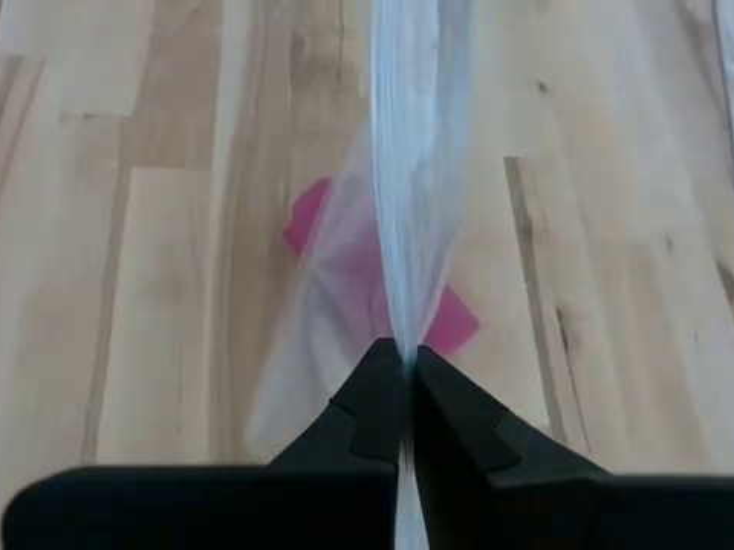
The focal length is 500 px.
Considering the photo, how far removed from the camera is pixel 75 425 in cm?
22.1

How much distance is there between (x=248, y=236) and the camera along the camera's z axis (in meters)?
0.267

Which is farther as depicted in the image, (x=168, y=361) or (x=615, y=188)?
(x=615, y=188)

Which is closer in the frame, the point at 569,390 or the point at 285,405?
the point at 285,405

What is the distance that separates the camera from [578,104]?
339mm

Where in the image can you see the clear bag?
(395, 329)

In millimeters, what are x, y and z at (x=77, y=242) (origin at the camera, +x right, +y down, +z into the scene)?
(-149, -17, 250)

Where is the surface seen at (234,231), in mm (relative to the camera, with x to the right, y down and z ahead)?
(-71, -23, 267)

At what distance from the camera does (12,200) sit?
253 millimetres

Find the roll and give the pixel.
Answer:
(326,229)

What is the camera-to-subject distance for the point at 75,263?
0.247 meters

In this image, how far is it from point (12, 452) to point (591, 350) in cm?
28.9

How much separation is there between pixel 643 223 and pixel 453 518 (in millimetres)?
297

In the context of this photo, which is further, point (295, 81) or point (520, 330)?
point (295, 81)

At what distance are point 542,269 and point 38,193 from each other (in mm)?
279

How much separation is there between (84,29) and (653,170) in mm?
371

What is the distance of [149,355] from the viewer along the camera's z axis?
23.7 cm

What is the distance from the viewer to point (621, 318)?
28.7 cm

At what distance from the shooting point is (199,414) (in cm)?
23.2
